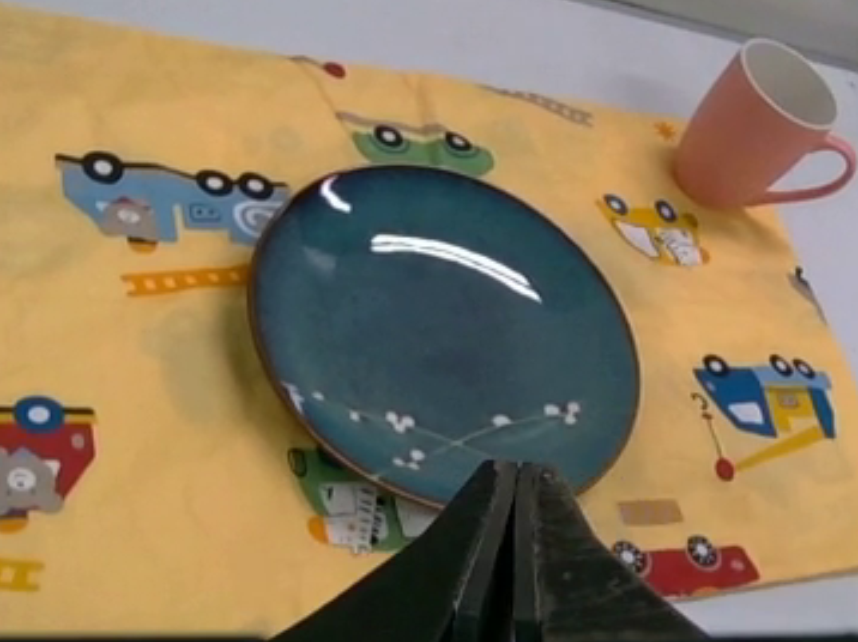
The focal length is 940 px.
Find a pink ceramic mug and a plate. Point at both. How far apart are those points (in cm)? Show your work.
Pink ceramic mug: pixel (765, 116), depth ≈ 60.4 cm
Plate: pixel (439, 331), depth ≈ 50.0 cm
Gap across the image ≈ 24.5 cm
Depth gap = 60.4 − 50.0 = 10.4 cm
Total distance = √(gap across the image² + depth gap²) = √(24.5² + 10.4²) = 26.6 cm
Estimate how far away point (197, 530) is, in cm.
39.5
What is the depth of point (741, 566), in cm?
52.1
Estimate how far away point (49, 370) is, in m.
0.400
